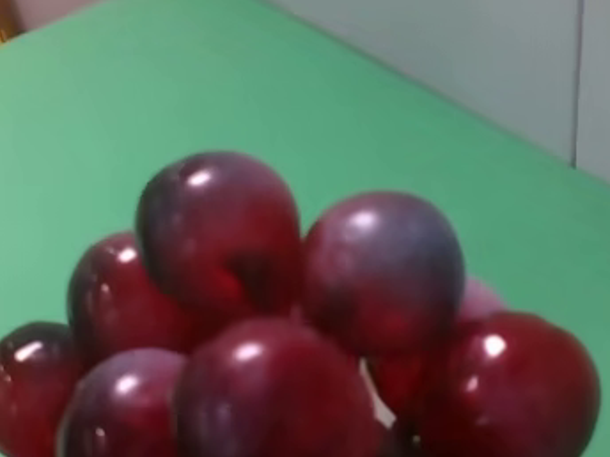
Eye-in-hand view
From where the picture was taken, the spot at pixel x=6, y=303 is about 55.9cm away.
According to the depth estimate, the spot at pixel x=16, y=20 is 131.1cm from the camera.
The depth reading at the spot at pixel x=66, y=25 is 81.4cm.
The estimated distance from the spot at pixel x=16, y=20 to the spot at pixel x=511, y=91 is 86.1cm.
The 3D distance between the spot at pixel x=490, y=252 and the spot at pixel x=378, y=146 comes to 12.0cm.
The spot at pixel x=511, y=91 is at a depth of 60.9cm.
